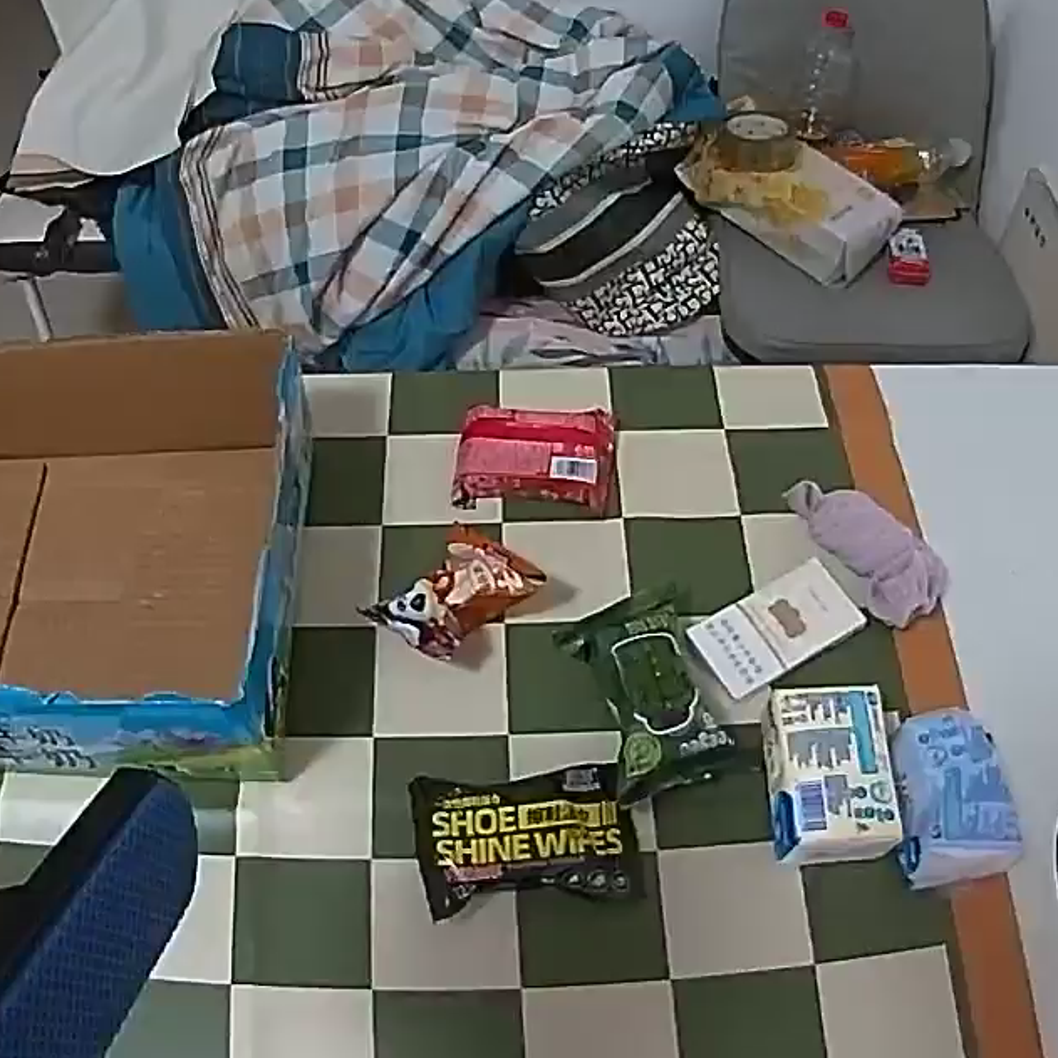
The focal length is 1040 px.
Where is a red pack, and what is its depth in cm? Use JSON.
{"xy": [539, 456], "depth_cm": 66.0}
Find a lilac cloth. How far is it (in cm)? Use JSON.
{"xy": [879, 552], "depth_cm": 62.1}
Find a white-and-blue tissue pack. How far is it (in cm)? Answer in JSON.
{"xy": [829, 773], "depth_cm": 52.5}
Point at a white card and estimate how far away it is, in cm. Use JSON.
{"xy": [778, 631], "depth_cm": 61.1}
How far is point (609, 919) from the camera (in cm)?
51.1
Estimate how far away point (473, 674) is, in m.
0.592
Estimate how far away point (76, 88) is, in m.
1.243
